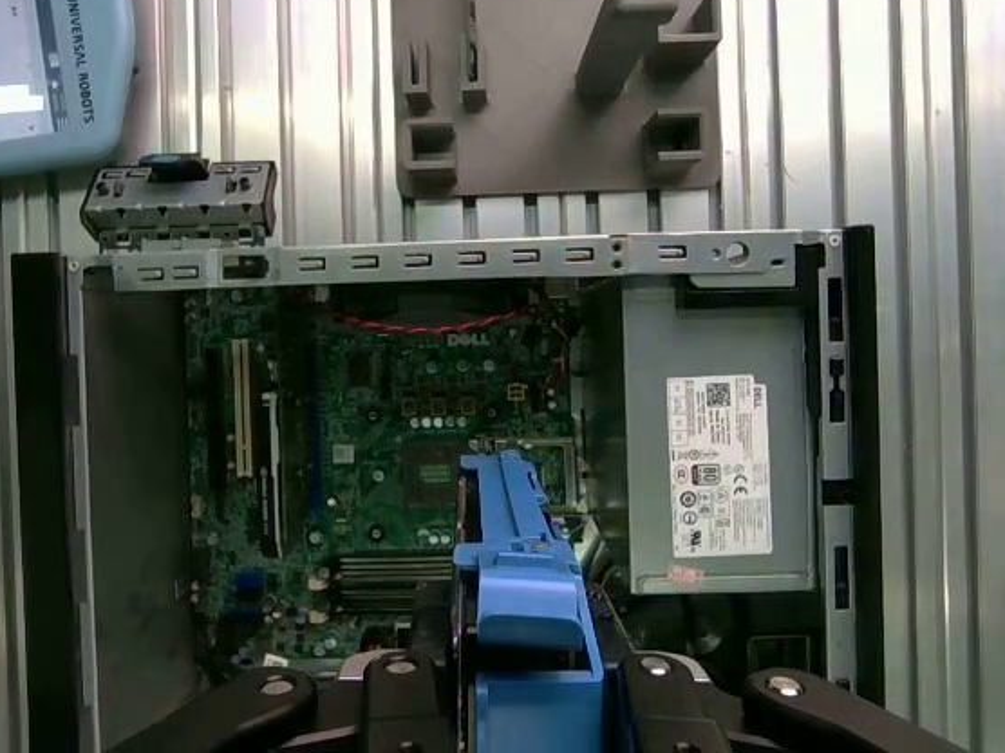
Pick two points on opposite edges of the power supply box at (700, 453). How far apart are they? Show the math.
True span ≈ 12.2 cm
Endpoints: (696, 308), (704, 591)
Span in pixels = √((704 - 696)² + (591 - 308)²) = 283 px
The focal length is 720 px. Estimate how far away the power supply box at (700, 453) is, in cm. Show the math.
Depth = focal length × true span / span in pixels = 720 × 12.2 / 283 = 31.0 cm
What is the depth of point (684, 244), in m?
0.291
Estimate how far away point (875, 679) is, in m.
0.293
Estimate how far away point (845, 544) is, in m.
0.294
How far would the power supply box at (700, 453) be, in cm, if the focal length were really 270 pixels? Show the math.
Depth = focal length × true span / span in pixels = 270 × 12.2 / 283 = 11.6 cm
